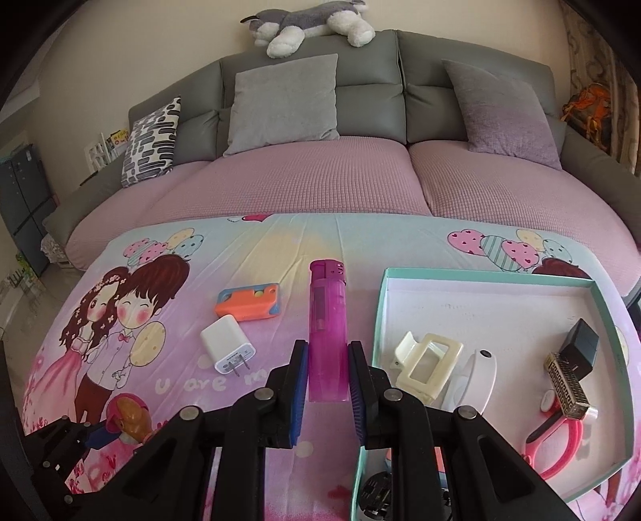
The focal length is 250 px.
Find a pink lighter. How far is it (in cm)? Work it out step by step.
Position in the image: (328, 315)
Opposite edges: (309, 330), (346, 331)
Span in the image = sqrt((346 - 309)^2 + (331 - 330)^2) = 37 px
Physical span ≈ 1.9 cm
Depth = focal length * physical span / span in the image = 250 * 1.9 / 37 = 12.8 cm
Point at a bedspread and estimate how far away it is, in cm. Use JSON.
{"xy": [125, 332], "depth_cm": 25.7}
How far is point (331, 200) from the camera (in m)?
0.425
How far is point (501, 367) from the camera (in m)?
0.168
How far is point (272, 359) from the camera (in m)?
0.217
